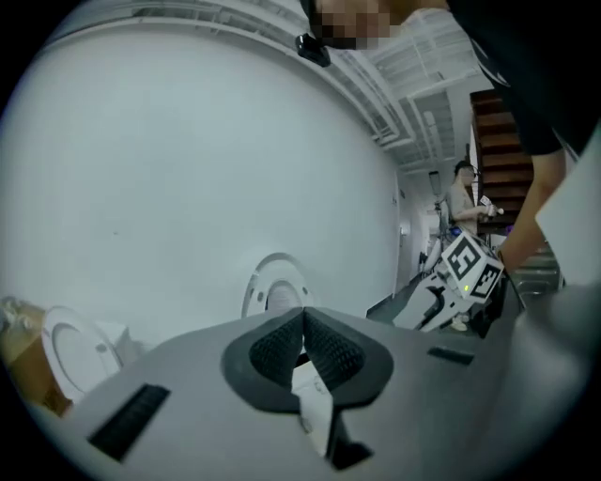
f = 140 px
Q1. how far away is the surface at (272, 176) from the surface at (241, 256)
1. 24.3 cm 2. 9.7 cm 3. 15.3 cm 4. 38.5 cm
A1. 4

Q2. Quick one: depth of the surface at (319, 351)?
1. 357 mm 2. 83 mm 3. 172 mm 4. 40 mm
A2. 2

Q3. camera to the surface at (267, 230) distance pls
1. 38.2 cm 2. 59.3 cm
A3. 2

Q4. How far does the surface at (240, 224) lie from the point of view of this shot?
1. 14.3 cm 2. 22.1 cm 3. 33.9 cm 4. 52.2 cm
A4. 4

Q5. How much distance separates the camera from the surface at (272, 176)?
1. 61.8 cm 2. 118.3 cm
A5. 1

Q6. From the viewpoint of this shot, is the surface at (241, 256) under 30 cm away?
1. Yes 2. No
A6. 2

